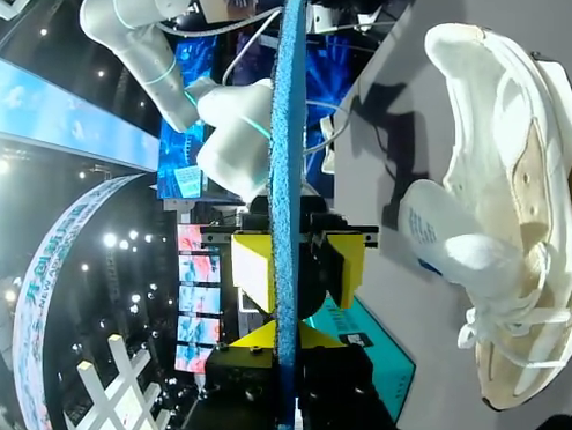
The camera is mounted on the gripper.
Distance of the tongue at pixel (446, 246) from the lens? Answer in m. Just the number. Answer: 0.071
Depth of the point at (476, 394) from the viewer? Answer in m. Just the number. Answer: 0.147
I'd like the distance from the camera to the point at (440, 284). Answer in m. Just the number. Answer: 0.266
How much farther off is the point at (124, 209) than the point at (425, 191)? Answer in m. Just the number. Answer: 4.610
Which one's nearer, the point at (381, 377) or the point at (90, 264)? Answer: point at (381, 377)
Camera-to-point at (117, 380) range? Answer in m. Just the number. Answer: 3.311
